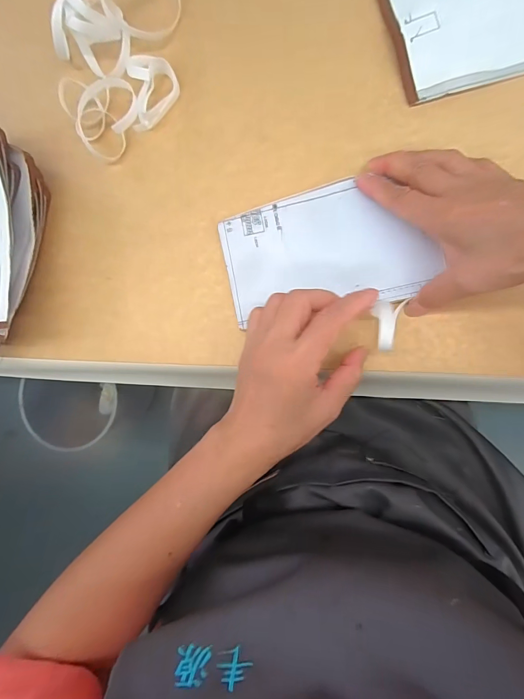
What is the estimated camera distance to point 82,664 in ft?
0.81

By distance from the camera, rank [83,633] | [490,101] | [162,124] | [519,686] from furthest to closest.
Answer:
[162,124] > [490,101] > [83,633] > [519,686]

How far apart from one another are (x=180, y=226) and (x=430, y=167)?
0.22 metres

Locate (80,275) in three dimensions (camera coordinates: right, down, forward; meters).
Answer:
(-0.180, -0.073, 0.355)

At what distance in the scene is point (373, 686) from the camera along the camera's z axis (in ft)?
0.57

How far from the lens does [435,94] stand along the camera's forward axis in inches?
11.89

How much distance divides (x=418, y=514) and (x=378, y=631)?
147mm

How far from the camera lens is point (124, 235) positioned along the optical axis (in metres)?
0.35

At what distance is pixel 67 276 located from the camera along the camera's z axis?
35.8 centimetres

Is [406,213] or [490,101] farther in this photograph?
[490,101]

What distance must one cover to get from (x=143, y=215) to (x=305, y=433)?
0.25 metres

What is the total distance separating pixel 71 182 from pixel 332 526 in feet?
1.32

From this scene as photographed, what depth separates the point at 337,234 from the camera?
310 millimetres

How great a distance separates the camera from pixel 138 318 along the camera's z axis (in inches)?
13.55

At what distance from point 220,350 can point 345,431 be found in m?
0.21

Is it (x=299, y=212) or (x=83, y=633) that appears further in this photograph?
(x=299, y=212)

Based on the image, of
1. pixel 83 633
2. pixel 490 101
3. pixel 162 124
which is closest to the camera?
pixel 83 633

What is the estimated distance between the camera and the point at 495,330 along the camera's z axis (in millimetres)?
296

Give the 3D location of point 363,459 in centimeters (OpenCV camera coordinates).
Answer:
(10.4, 11.2, 36.6)

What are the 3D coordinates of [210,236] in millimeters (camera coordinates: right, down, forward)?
(-49, -107, 336)

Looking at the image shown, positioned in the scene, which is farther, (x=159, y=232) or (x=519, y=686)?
(x=159, y=232)

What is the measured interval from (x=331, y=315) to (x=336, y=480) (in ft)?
0.59

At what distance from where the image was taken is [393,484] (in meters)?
0.33
